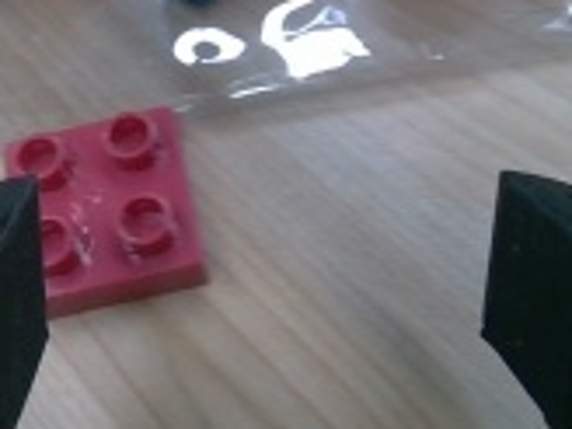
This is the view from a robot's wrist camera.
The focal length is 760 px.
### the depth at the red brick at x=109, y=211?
0.125 m

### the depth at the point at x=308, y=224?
0.134 m

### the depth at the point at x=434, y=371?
0.123 m

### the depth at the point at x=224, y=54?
0.149 m

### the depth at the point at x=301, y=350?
0.125 m

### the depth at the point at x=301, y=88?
0.145 m

